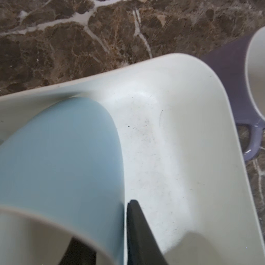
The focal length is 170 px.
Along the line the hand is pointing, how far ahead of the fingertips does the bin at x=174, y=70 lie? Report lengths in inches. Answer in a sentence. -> Depth-wise, along the approach, the bin at x=174, y=70 lies in front of the fingers by 3.5 inches.
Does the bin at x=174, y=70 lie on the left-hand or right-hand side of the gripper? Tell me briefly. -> The bin at x=174, y=70 is positioned to the gripper's right.
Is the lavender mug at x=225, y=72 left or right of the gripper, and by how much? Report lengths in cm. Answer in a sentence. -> The off-center distance of the lavender mug at x=225, y=72 from the gripper centerline is 10.7 centimetres right.
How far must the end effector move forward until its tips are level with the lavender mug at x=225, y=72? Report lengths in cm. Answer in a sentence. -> The along-axis distance from the fingertips to the lavender mug at x=225, y=72 works out to 9.6 centimetres.
